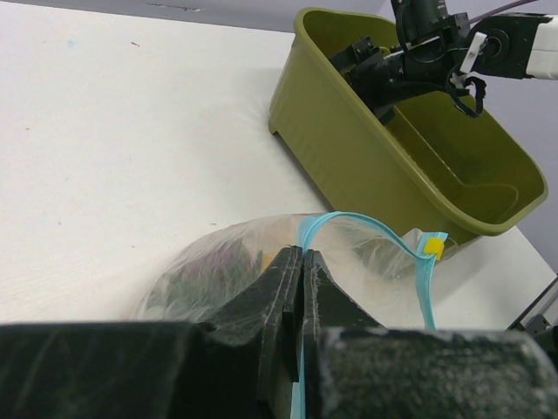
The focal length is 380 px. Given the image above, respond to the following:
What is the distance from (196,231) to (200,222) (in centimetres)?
1.5

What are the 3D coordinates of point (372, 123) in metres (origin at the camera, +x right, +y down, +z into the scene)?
(0.101, -0.092, 0.400)

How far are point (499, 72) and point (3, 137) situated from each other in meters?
0.510

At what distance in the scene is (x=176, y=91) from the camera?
0.553 m

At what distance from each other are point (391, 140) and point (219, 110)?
278 millimetres

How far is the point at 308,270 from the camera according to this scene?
0.382 feet

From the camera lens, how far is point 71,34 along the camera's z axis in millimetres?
538

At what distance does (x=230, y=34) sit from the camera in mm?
694

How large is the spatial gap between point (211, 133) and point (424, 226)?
30.9 centimetres

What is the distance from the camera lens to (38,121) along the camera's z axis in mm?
441

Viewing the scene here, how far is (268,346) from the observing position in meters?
0.064

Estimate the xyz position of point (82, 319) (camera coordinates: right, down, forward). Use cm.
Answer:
(-16.9, 9.5, 34.2)

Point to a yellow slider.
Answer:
(434,247)

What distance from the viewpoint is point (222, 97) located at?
0.585 metres

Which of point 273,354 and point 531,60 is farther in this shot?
point 531,60

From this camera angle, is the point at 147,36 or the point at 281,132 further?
the point at 147,36

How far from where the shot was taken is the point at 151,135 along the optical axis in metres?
0.490

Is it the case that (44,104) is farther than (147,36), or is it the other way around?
(147,36)
